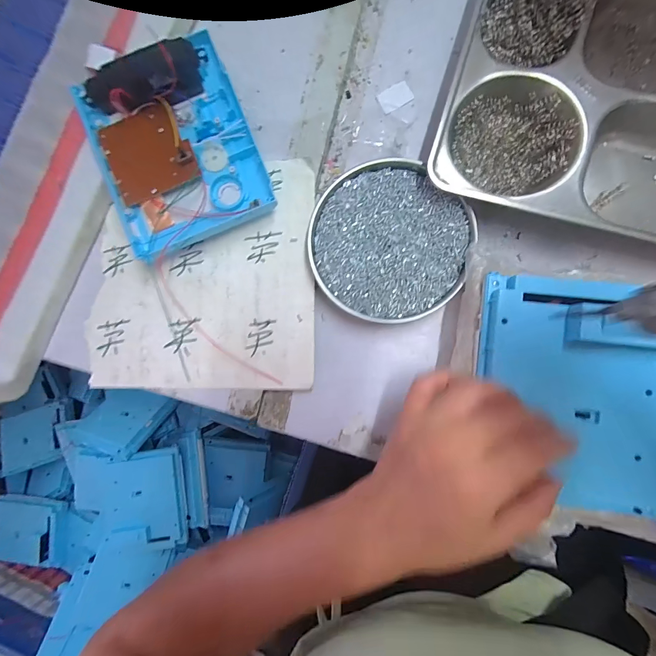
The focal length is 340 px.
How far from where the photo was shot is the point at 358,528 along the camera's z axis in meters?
0.213

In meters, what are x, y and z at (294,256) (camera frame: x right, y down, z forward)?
(-0.031, -0.065, 0.311)

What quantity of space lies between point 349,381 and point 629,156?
11.94 inches

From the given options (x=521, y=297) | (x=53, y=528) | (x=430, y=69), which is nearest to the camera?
(x=521, y=297)

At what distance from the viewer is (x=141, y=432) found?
1.967 ft

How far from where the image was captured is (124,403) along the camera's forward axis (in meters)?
0.636

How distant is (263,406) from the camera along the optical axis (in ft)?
1.036

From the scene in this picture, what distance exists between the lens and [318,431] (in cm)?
31.2

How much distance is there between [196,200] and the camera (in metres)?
0.304

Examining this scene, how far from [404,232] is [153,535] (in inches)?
24.57

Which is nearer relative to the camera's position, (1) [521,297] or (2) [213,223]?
(1) [521,297]

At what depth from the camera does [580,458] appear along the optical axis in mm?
242

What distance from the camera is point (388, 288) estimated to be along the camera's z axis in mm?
297

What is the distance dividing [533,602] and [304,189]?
0.422 meters

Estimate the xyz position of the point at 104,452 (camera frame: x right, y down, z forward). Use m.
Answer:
(-0.396, 0.222, 0.608)

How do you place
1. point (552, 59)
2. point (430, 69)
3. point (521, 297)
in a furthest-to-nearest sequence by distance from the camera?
1. point (430, 69)
2. point (552, 59)
3. point (521, 297)

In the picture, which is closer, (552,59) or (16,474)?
(552,59)

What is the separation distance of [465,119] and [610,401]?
242mm

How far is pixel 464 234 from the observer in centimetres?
28.5

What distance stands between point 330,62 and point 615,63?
24.8 centimetres

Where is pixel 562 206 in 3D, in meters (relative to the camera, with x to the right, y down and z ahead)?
(0.179, -0.093, 0.261)

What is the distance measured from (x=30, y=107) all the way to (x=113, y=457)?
521 mm

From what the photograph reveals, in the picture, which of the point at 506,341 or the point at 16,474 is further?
the point at 16,474
